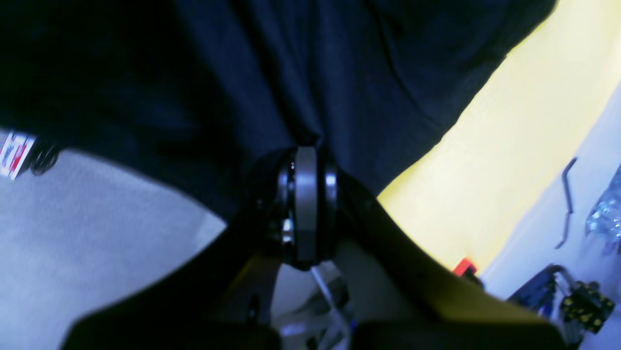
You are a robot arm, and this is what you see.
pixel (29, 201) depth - 0.716 meters
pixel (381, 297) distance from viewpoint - 0.063 meters
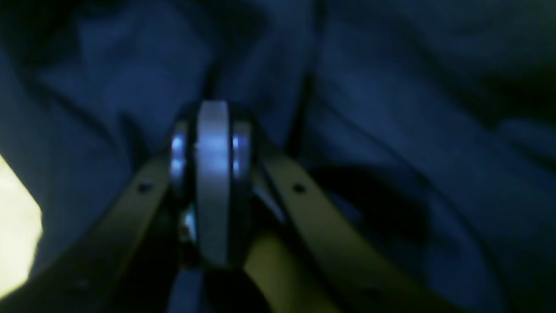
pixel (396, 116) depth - 0.136 meters
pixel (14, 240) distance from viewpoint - 0.172 meters
